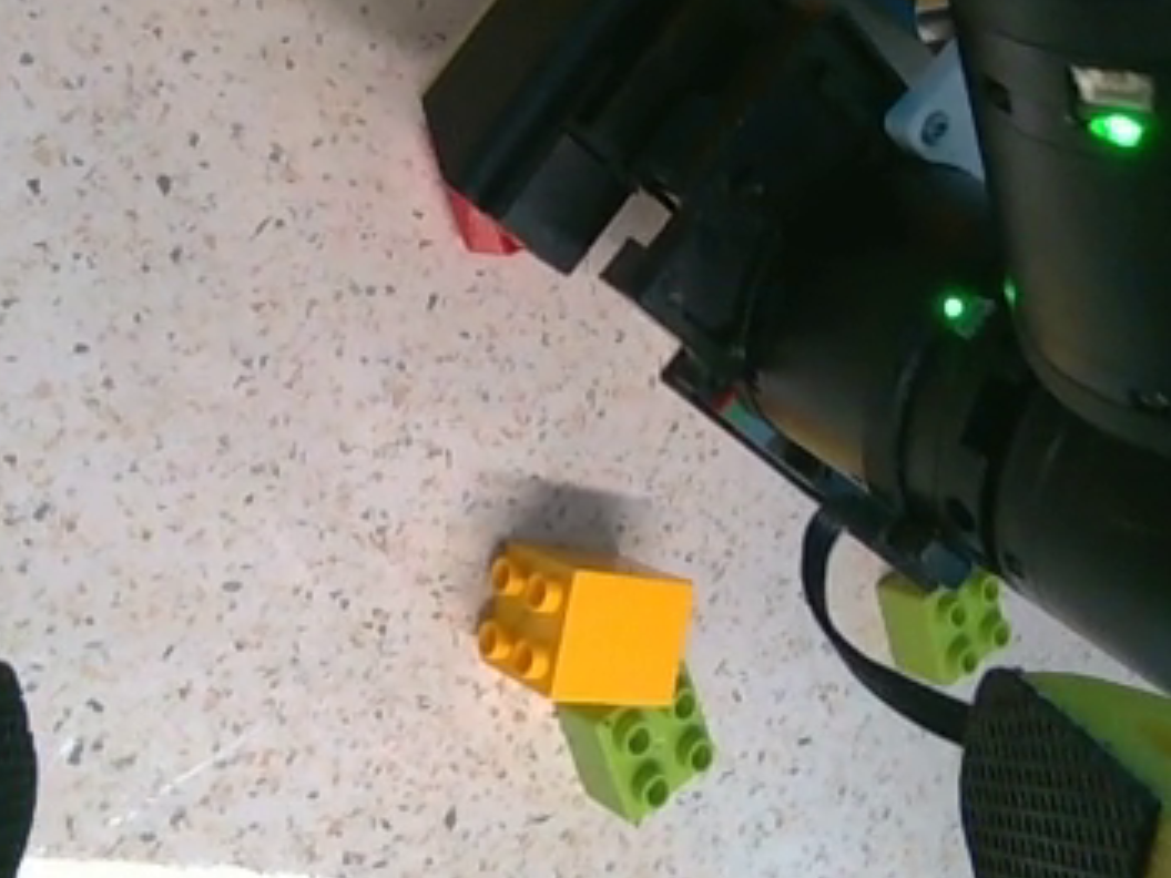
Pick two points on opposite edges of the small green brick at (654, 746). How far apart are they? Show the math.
Actual span ≈ 3.6 cm
Opposite edges: (581, 771), (707, 729)
Span in pixels = √((707 − 581)² + (771 − 729)²) = 133 px
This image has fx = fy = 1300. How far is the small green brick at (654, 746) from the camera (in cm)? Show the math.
Distance from the camera = focal length × actual span / span in pixels = 1300 × 3.6 / 133 = 35.2 cm
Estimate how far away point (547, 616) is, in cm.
31.1
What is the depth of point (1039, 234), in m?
0.137
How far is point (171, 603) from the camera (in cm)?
28.8
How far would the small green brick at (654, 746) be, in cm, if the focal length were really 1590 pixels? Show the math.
Distance from the camera = focal length × actual span / span in pixels = 1590 × 3.6 / 133 = 43.0 cm
